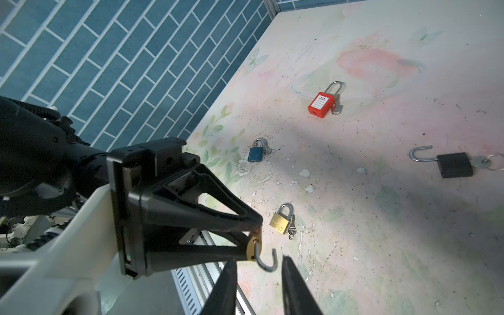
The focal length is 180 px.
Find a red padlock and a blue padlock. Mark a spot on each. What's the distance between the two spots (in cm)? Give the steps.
Red padlock: pixel (326, 101), depth: about 38.9 cm
Blue padlock: pixel (260, 149), depth: about 44.9 cm
Difference in the image plane: about 17.2 cm
Depth difference = 44.9 - 38.9 = 6.0 cm
Total distance = sqrt(difference in the image plane^2 + depth difference^2) = sqrt(17.2^2 + 6.0^2) = 18.2 cm
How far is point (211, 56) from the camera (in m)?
0.679
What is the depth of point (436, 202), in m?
0.248
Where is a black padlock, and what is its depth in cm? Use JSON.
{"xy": [454, 163], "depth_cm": 24.5}
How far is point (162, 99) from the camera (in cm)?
64.0
